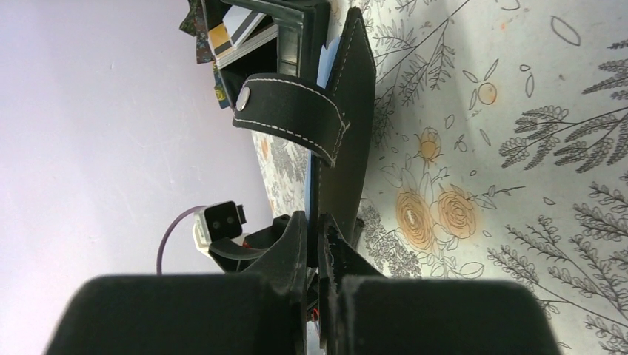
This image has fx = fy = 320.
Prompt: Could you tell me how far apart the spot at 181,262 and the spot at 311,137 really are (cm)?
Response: 76.9cm

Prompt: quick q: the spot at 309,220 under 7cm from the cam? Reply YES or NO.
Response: NO

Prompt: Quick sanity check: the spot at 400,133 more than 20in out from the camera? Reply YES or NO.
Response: NO

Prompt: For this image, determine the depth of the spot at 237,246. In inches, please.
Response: 11.9in

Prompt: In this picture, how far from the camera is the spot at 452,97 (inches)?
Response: 5.9in

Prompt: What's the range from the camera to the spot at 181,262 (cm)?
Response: 77.2cm

